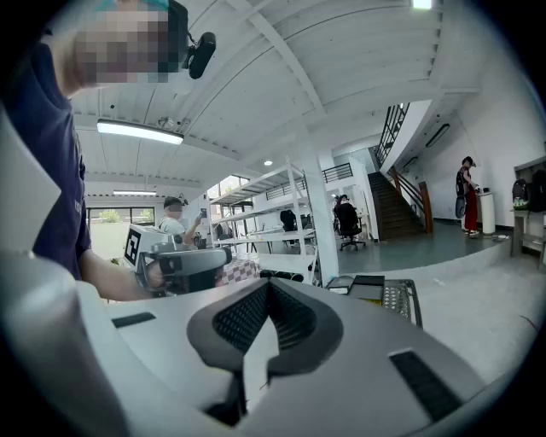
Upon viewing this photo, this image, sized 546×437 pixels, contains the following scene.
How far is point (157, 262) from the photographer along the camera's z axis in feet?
0.446

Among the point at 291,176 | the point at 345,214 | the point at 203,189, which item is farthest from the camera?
the point at 203,189

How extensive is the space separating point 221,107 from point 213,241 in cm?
237.5

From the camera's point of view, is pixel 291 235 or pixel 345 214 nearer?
pixel 291 235

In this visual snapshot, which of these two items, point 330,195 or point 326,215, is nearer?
point 326,215

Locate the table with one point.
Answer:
(402, 298)

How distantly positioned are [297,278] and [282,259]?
1.373 feet

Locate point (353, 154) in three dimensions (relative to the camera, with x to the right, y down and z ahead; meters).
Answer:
(5.264, -4.000, 7.162)

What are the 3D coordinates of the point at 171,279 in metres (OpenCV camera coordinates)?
(-0.149, 0.095, 0.148)

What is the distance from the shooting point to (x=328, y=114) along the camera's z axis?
1585 millimetres

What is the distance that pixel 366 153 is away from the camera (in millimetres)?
6771

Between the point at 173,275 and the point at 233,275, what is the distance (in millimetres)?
1395

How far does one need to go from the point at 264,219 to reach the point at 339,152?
656.6cm

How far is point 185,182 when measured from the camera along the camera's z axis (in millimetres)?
3288

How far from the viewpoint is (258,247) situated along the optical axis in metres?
4.862

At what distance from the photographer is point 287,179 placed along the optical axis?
2001 millimetres

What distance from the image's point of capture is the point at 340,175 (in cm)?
655.7

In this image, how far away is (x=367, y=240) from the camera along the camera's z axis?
316.5 centimetres
